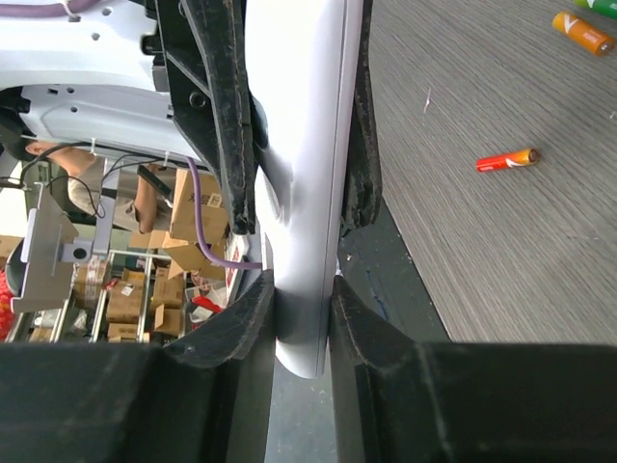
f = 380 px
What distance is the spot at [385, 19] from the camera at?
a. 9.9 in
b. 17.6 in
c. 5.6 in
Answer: b.
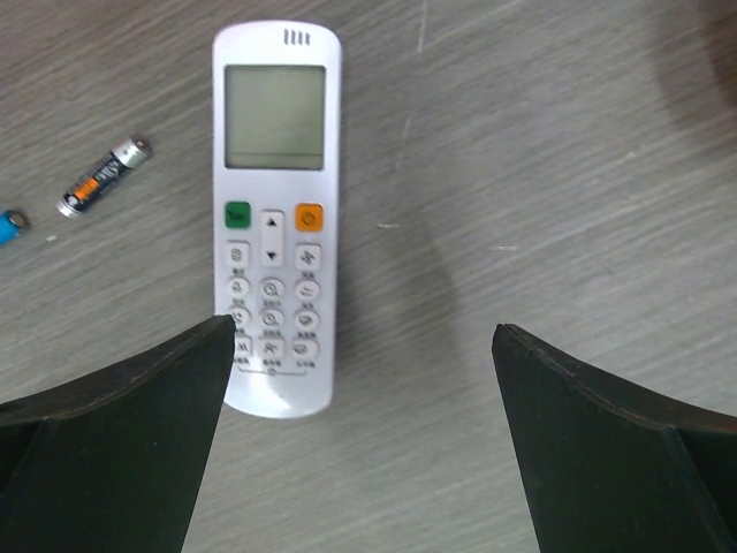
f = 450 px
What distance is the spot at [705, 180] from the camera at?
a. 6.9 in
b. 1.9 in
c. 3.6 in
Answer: a.
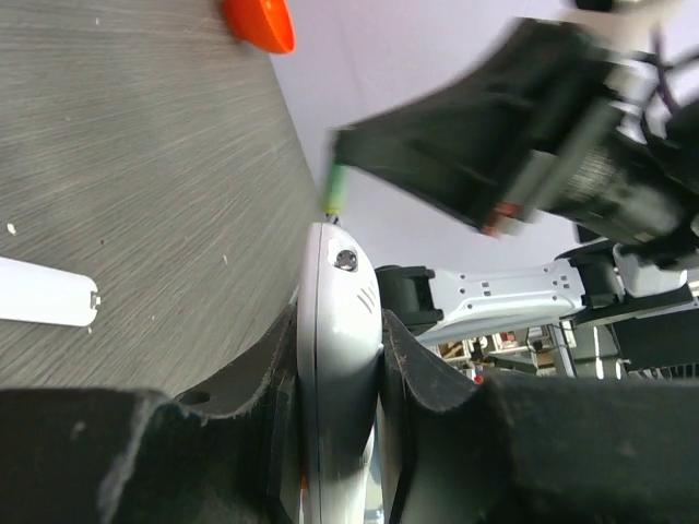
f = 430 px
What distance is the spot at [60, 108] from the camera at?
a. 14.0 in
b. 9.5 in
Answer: b.
